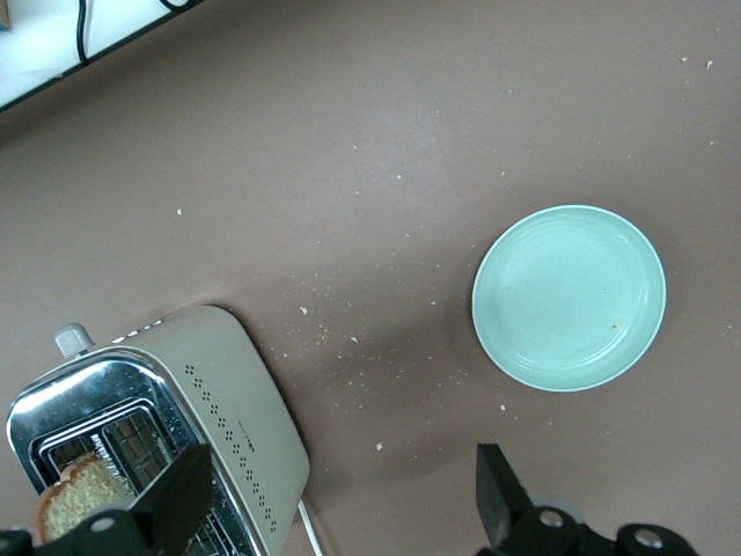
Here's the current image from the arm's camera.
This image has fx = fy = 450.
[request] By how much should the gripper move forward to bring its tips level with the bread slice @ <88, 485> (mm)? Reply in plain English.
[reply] The along-axis distance from the fingertips to the bread slice @ <88, 485> works out to 176mm.
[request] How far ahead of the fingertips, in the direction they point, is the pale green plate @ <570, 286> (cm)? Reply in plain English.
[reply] For the fingertips to be even with the pale green plate @ <570, 286>, the arm must advance 31.9cm.
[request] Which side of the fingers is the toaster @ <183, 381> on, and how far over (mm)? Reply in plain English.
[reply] The TCP must translate sideways to align with the toaster @ <183, 381>, by 142mm left.
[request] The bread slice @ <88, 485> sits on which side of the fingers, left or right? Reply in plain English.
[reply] The side of the gripper that the bread slice @ <88, 485> is on is the left.
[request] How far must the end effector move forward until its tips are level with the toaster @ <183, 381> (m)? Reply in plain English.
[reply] Only counting the approach direction, the toaster @ <183, 381> is forward of the fingertip plane by 0.189m.
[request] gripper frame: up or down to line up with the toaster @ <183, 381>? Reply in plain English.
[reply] In the tool frame, the vertical direction toward the toaster @ <183, 381> is down.
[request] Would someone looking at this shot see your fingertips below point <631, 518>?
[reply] No.
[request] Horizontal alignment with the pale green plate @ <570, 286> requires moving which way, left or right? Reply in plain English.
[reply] To reach the pale green plate @ <570, 286>, the hand has to go right.
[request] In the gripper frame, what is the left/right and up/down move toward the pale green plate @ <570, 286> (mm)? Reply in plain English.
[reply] Aligning the claw with the pale green plate @ <570, 286> in gripper coordinates takes 220mm right and 31mm up.
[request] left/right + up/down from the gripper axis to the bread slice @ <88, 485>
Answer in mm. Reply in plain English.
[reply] The sideways and vertical offset from the gripper's axis to the bread slice @ <88, 485> is 215mm left and 114mm down.
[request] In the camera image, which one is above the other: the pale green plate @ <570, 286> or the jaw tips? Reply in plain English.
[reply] The pale green plate @ <570, 286> appears above the jaw tips in the camera image.
